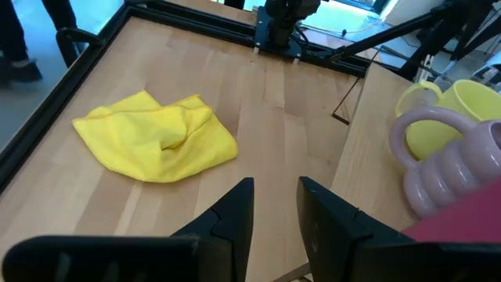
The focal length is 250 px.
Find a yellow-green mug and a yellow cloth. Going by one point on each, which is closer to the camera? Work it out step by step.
Yellow-green mug: at (439, 134), depth: about 28.3 cm
Yellow cloth: at (155, 142), depth: about 35.5 cm
Comparison: 28.3 < 35.5
Closer: yellow-green mug
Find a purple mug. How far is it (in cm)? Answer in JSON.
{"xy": [448, 175], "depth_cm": 24.2}
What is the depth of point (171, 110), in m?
0.437
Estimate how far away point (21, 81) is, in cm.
137.1
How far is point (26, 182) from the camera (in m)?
0.336
